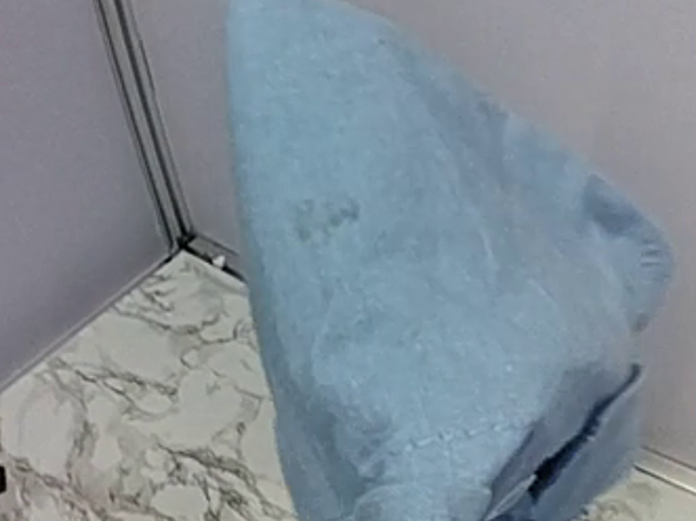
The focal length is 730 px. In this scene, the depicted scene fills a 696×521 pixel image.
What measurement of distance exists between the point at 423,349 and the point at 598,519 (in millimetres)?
509

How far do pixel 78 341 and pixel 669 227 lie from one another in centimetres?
61.9

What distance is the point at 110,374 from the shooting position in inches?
28.82

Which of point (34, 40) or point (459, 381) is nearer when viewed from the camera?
point (459, 381)

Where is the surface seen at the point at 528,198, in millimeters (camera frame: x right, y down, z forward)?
(37, -12, 144)

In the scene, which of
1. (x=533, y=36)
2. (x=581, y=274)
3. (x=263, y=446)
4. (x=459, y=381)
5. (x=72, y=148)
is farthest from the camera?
(x=72, y=148)

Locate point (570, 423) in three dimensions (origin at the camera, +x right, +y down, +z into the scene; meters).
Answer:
(0.039, 0.029, 0.121)

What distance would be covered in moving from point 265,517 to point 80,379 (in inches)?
10.78

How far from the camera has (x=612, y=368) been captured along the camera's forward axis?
130 mm

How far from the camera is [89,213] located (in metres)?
0.823

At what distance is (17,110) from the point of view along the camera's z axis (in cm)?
70.0

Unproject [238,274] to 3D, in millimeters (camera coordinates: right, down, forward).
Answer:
(-129, 17, 849)

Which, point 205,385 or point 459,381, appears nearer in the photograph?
point 459,381

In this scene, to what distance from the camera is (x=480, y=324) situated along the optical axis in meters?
0.120

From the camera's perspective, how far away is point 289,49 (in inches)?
5.55

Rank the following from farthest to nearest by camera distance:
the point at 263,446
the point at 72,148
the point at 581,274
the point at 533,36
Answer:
1. the point at 72,148
2. the point at 263,446
3. the point at 533,36
4. the point at 581,274

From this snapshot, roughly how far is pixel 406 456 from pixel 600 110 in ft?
1.285

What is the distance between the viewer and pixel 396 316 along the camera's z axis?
117 millimetres

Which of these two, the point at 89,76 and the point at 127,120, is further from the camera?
the point at 127,120

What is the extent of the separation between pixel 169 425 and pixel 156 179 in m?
0.331

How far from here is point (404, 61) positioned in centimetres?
14.6

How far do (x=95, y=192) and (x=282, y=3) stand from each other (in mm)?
733

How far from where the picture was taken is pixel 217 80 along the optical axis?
0.701 m
